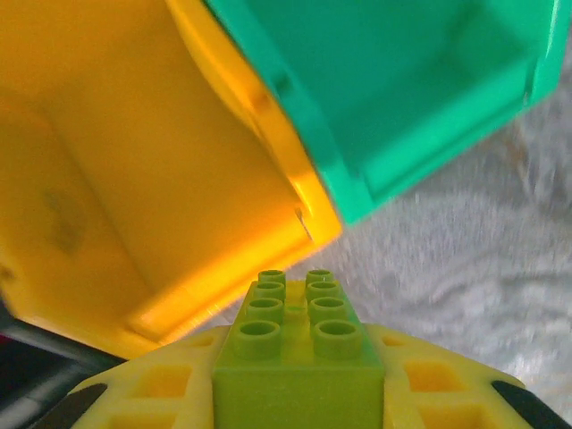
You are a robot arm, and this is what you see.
Input: Along the approach direction, how far is the green bin seen at (402,80) past the fingertips?
1. 14.3 cm
2. 1.4 cm
3. 3.1 cm
4. 6.6 cm
Output: 1
Input: The orange-yellow bin seen at (135,171): left or right of the hand?
1. right
2. left
Output: 2
Input: How far forward along the gripper's axis does the orange-yellow bin seen at (135,171) sit relative to the gripper's fingertips?
1. 7.7 cm
2. 4.6 cm
3. 12.7 cm
Output: 3
Input: Where is the green bin seen at (402,80) left-right relative to the gripper fingers, and how far?
1. left by 6.1 cm
2. right by 6.1 cm
Output: 2
Input: Before approaching the yellow-green lego brick seen at (297,343), how far must I move horizontally and vertically to be lined up?
1. right by 0.0 cm and up by 2.0 cm
2. right by 0.0 cm and down by 2.0 cm
Output: 1
